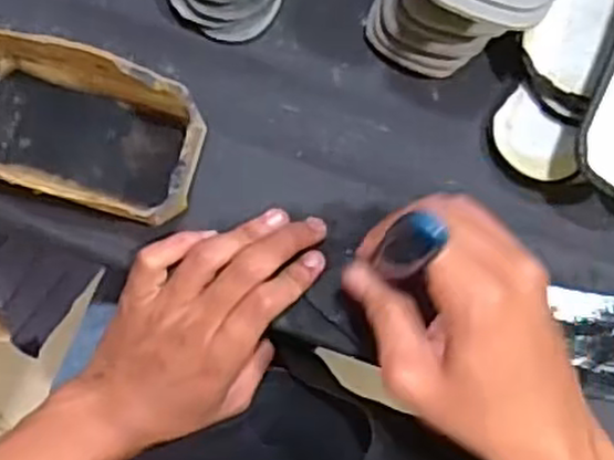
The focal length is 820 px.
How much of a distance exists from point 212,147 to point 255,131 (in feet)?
0.085

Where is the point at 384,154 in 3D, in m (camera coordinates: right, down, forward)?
(0.044, -0.043, 0.472)

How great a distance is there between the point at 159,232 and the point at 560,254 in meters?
0.227

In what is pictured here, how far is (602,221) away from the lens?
0.476 meters

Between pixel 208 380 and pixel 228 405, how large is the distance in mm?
39

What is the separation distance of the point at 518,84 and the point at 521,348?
0.181 m

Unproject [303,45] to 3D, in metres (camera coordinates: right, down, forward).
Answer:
(-0.003, -0.105, 0.469)

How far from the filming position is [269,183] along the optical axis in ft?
1.529

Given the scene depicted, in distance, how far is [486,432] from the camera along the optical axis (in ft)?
1.181

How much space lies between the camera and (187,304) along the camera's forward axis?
1.449 ft

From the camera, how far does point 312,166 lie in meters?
0.470

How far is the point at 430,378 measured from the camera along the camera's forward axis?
0.360 m

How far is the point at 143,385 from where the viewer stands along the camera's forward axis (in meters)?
0.450

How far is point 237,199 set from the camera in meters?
0.462

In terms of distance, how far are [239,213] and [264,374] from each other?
10.5cm

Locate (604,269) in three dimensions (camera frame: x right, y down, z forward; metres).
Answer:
(0.169, 0.023, 0.474)

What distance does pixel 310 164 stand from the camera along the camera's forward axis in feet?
1.542
